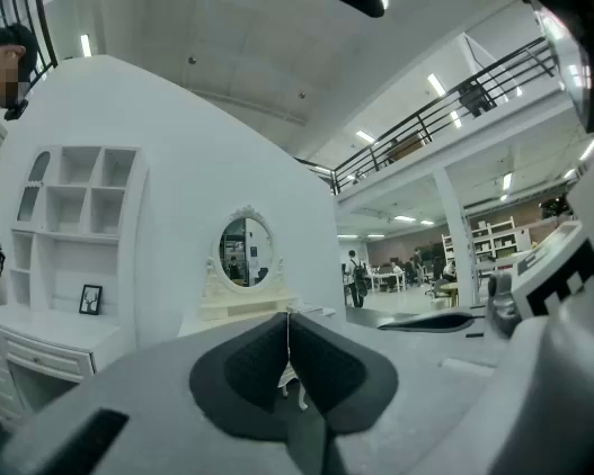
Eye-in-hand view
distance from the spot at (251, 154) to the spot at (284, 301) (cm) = 135
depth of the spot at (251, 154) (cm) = 149
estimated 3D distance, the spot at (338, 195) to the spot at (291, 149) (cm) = 254
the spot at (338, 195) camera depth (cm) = 421
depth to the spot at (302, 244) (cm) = 160
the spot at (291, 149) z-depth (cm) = 531
